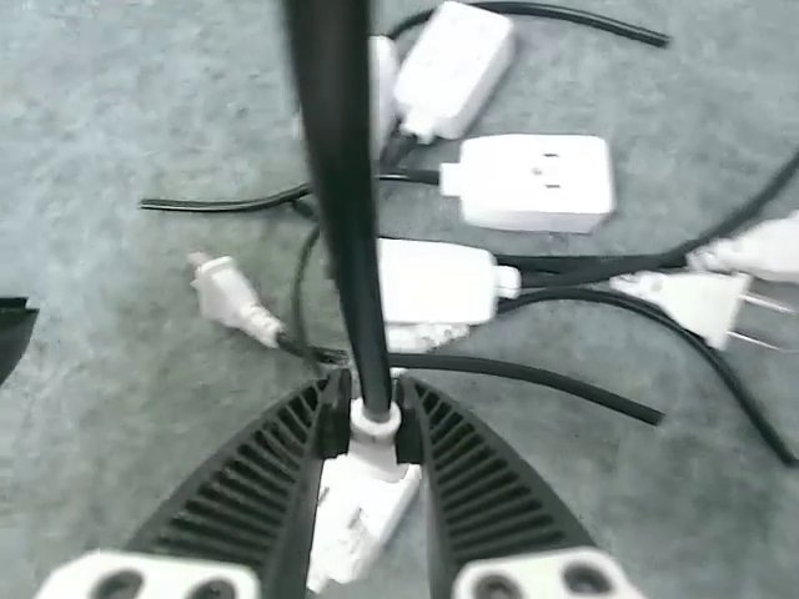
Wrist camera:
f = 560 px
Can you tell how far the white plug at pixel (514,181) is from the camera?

About 19.6cm

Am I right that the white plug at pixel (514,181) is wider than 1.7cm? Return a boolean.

True

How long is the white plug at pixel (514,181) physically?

About 5.9cm

